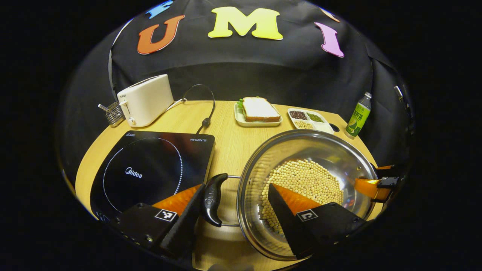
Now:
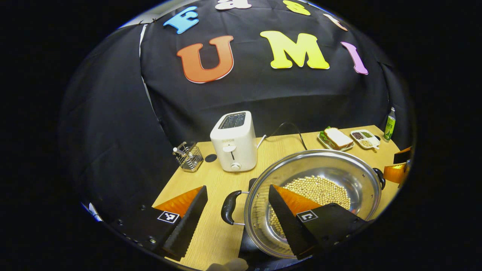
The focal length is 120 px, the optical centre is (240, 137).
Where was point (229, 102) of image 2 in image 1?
[162, 69]
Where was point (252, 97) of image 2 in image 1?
[183, 63]
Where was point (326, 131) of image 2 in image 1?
[245, 99]
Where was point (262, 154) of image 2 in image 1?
[168, 115]
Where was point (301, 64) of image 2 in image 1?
[243, 34]
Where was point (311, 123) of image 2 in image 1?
[242, 91]
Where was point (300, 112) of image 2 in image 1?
[229, 79]
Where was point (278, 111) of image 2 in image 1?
[204, 77]
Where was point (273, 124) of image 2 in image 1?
[198, 91]
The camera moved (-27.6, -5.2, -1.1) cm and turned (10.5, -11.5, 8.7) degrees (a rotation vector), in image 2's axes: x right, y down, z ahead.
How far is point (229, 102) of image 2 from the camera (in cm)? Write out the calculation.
In image 1: (162, 69)
Lens distortion: too large to triangulate
Depth by eye ≈ 54.0 cm
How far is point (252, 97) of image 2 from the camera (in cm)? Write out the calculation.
In image 1: (183, 63)
Lens distortion: too large to triangulate
Depth by eye ≈ 51.9 cm
